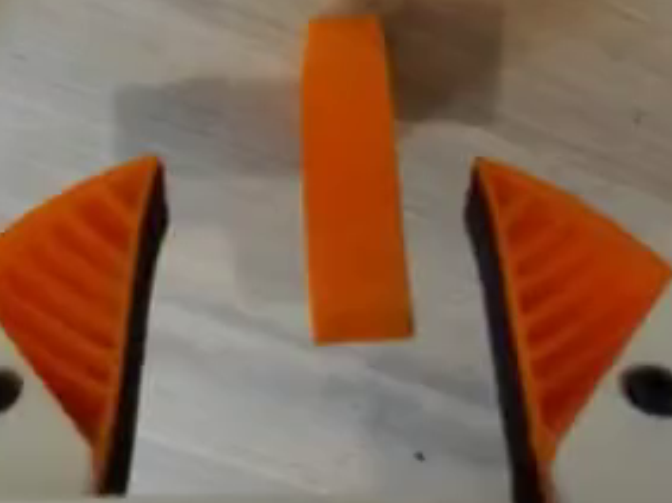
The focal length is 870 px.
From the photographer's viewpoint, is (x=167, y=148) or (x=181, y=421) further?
(x=181, y=421)

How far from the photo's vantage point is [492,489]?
30.8 cm

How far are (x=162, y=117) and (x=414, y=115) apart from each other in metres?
0.070

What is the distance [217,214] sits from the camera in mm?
254

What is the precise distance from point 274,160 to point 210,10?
46 mm

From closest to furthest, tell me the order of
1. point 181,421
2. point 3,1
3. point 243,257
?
point 3,1, point 243,257, point 181,421

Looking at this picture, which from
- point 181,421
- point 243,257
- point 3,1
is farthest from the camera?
point 181,421

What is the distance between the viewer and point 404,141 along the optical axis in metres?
0.241

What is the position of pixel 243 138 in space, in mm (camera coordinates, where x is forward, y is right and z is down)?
(241, -26, -32)

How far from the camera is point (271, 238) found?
258mm

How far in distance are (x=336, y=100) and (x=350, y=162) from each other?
0.067 ft

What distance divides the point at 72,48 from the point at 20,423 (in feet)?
0.442

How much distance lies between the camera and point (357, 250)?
0.550 feet

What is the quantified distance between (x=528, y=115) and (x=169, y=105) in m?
0.098

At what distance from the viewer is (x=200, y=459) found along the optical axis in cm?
30.3

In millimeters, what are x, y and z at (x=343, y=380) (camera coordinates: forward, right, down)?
(285, 2, 41)

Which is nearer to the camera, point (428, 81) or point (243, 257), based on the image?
point (428, 81)

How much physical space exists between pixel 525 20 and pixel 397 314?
10.1 cm

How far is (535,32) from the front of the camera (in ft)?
0.736

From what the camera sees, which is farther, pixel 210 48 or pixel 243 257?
pixel 243 257

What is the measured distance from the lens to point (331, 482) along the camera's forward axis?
0.308 meters

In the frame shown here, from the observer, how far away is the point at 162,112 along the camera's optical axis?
238 mm

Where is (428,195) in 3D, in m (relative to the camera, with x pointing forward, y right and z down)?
(0.249, 0.026, -0.016)
